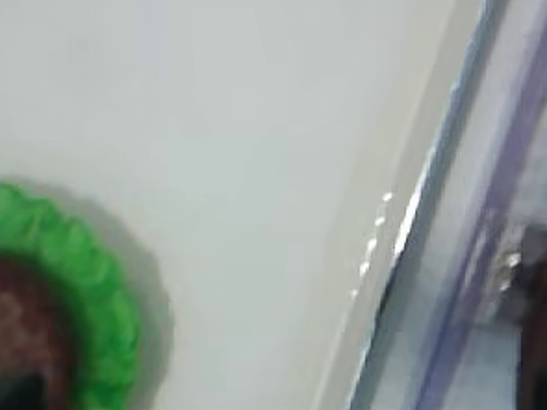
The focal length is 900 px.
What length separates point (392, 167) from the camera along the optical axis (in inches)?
12.42

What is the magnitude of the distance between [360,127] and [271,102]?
0.03 m

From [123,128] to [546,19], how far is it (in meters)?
0.15

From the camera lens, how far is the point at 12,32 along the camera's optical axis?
13.00 inches

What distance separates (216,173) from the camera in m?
0.32

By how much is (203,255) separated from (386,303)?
6.8cm

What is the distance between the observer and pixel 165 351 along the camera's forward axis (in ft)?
1.07

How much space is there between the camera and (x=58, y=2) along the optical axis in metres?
0.33

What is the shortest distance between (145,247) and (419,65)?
0.12 metres

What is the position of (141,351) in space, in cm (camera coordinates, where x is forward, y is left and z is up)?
(32.7, 4.8, -5.3)

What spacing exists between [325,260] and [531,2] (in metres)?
0.11

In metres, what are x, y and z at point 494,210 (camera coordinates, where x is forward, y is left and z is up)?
(0.313, -0.077, -0.002)

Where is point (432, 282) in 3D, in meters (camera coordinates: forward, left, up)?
(0.317, -0.056, -0.027)

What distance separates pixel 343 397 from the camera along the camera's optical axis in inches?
12.59

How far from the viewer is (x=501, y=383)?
31.5 cm

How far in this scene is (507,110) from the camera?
1.024 feet

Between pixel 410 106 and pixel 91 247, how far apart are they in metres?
0.12

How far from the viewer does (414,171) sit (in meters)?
0.32
